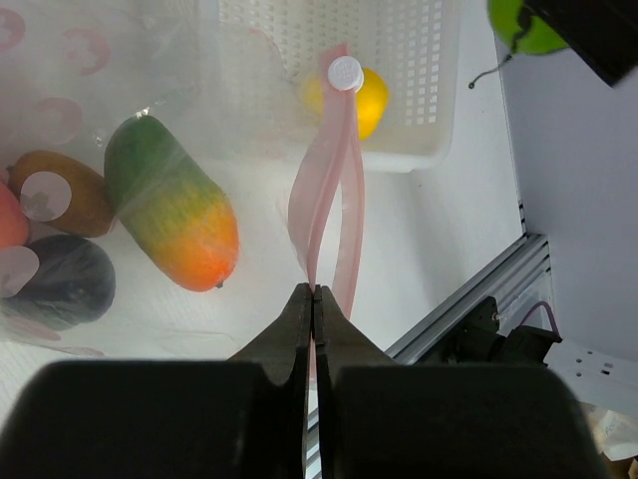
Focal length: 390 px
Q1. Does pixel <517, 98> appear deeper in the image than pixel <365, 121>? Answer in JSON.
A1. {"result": true}

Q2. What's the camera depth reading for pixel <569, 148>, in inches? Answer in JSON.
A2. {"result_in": 26.3}

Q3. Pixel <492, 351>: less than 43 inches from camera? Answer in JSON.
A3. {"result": true}

